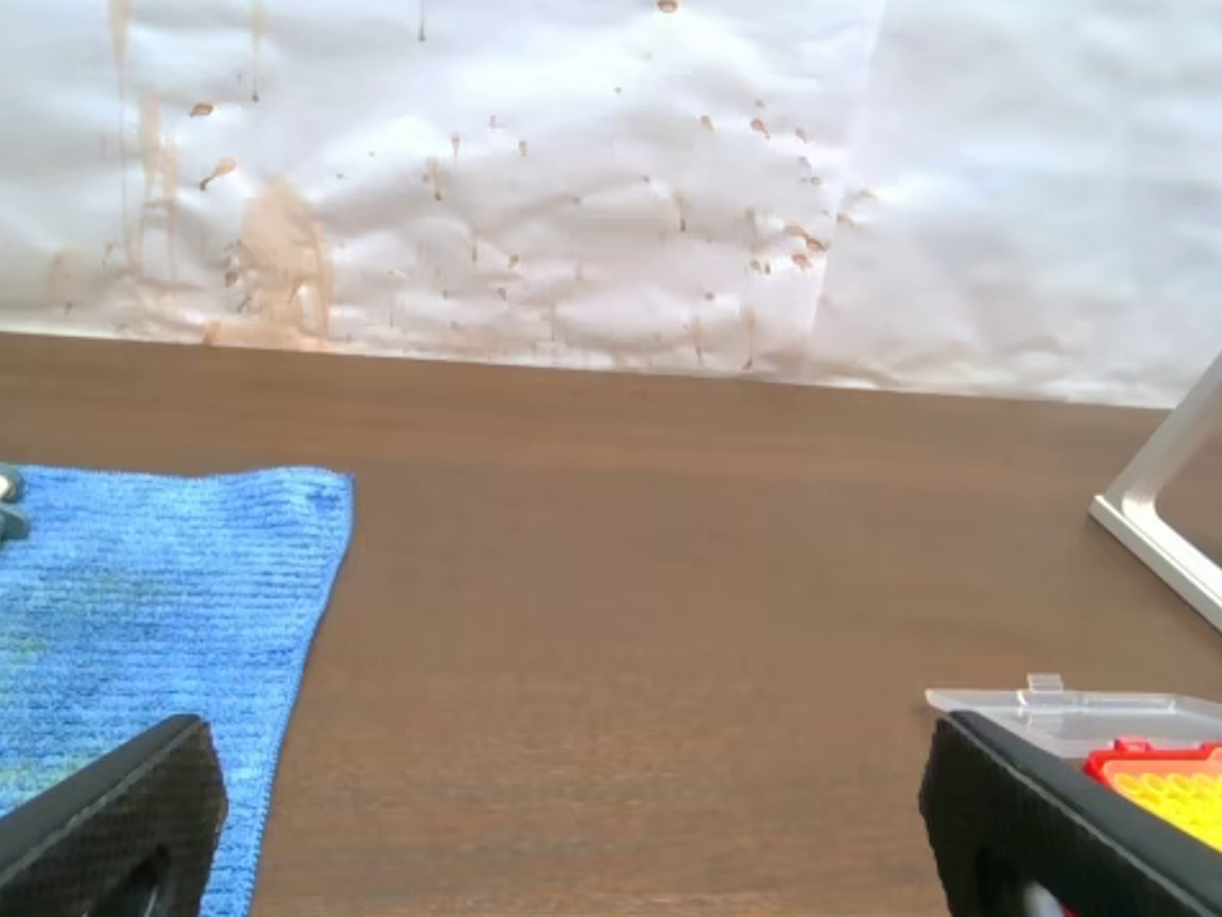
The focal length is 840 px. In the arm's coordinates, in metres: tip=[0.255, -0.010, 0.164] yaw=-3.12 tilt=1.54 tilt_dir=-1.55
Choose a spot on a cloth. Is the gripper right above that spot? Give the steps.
Cloth: at (134, 620)
Spot straight below the gripper: below the picture
Offset right in the picture ≈ -0.165 m
Offset up in the picture ≈ 0.189 m
Picture right, in the arm's axes = (cos(yaw), sin(yaw)) = (cos(-3.12), sin(-3.12)) = (-1.000, -0.022)
Picture up, in the arm's axes = (-sin(yaw), cos(yaw)) = (0.022, -1.000)
Move = offset right × picture right + offset up × picture up = -0.165 × (-1.000, -0.022) + 0.189 × (0.022, -1.000) = (0.169, -0.185) m
Goal = tip + move = (0.255, -0.010) + (0.169, -0.185) = (0.424, -0.195) m
Length of the move = √(0.169² + (-0.185)²) = 0.251 m
Lined up (within 0.02 m)? 0.251 ≥ 0.02, so no
